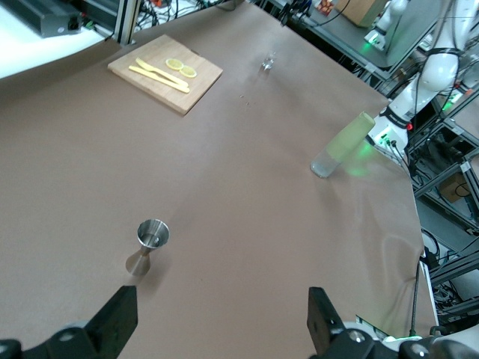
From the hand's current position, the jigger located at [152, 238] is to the left.
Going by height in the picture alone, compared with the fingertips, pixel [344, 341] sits lower.
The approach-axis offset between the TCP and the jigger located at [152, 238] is 27.1 centimetres.
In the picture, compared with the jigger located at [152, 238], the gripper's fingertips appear lower.
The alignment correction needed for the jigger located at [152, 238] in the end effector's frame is 12.7 centimetres left and 4.6 centimetres down.
